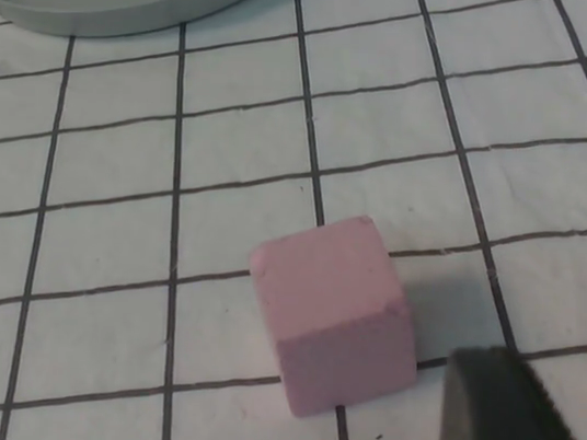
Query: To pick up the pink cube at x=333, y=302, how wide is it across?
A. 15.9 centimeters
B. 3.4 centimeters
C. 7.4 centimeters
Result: B.
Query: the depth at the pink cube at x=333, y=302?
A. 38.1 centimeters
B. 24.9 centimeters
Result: B.
